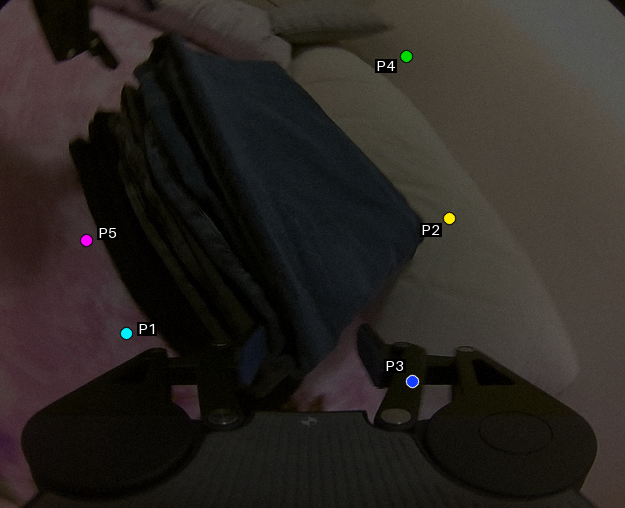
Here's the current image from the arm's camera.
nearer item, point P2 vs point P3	Point P3.
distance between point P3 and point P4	1.065 m.
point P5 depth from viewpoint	0.215 m.
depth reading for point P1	0.205 m.
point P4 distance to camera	0.748 m.
